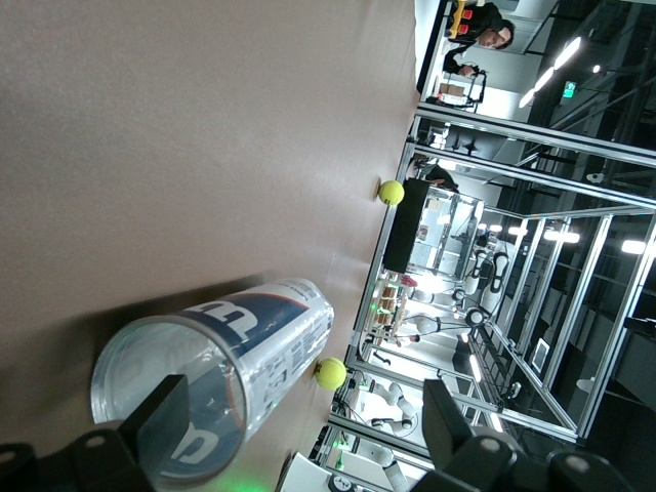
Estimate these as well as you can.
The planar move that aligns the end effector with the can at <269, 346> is 0.9 inches to the left and 0.3 inches up.
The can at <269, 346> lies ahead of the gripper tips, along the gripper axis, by 1.6 inches.
